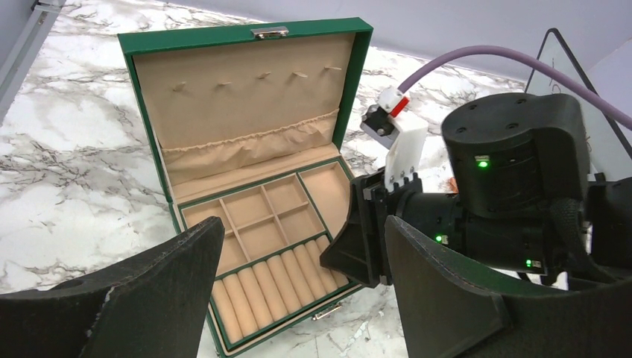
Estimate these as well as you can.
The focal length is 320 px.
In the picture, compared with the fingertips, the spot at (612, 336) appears lower.
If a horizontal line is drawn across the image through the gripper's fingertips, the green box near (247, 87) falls above it.
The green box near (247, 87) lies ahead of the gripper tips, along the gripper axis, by 19.5 cm.
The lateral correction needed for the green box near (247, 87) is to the left.
